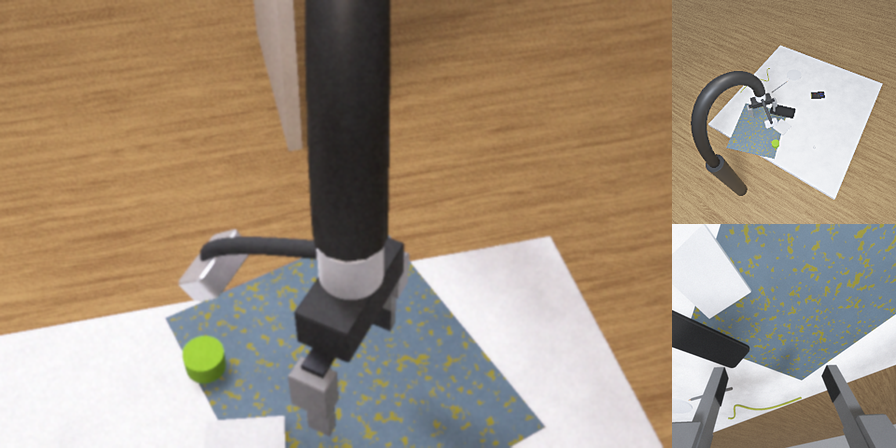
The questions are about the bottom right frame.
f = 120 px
**Question:** From the fingertips, how far forward (along the gripper axis) is the phone?
Options: 1.8 inches | 1.1 inches | 3.0 inches | 4.9 inches
**Answer:** 3.0 inches

**Question:** Straight-line distance, gripper fingertips to the tile?
Options: 5.3 inches | 3.0 inches
**Answer:** 5.3 inches

**Question:** How much lateral travel brings the tool tip in line with the phone?
Options: left: 4.8 inches | right: 4.8 inches
**Answer:** left: 4.8 inches

